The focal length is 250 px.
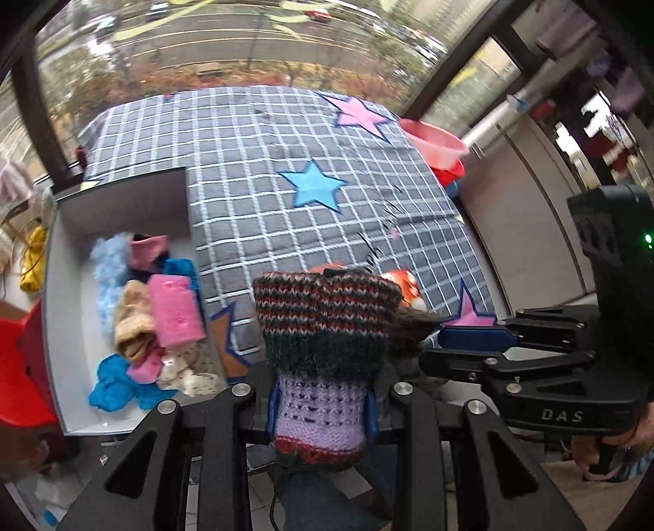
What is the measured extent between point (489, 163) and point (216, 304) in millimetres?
1646

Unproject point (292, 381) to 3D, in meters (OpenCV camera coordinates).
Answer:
(-0.009, 0.033, 0.077)

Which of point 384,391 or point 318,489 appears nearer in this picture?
point 384,391

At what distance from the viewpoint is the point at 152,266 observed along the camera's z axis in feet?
0.83

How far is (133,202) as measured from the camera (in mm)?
259

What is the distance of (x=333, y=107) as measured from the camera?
54.1 cm

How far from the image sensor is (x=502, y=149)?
1.05 meters

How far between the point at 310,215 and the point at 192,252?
0.20 metres

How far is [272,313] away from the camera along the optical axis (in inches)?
3.05

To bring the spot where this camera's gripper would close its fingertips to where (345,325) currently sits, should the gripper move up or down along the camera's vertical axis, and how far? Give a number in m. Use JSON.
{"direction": "up", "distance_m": 0.021}

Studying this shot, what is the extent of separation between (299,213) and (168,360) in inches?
11.62

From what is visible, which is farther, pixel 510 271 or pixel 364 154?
pixel 510 271

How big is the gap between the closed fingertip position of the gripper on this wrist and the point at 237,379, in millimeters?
207

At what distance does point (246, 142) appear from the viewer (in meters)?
0.42

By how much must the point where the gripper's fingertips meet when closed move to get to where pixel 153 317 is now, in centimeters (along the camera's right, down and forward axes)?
(-16.4, 0.3, 7.4)

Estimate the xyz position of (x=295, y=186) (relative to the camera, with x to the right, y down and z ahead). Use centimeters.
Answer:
(-4.5, -16.1, 41.8)

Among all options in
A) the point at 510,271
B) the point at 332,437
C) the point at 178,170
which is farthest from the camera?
the point at 510,271

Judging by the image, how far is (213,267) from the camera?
32.1 centimetres

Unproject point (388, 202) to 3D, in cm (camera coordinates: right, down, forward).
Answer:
(13.9, -15.6, 48.4)

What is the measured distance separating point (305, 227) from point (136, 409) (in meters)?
0.36

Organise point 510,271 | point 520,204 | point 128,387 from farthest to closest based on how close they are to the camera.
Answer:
point 510,271 > point 520,204 > point 128,387

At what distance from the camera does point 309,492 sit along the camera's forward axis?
32.7 centimetres

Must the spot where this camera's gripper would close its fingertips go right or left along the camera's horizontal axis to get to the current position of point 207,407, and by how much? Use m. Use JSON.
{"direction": "left", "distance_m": 0.036}

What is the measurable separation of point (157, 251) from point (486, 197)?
169.2 centimetres

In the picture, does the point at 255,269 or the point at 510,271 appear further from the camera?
the point at 510,271

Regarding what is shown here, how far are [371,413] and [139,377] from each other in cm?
25.0

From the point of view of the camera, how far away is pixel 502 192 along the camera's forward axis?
45.99 inches
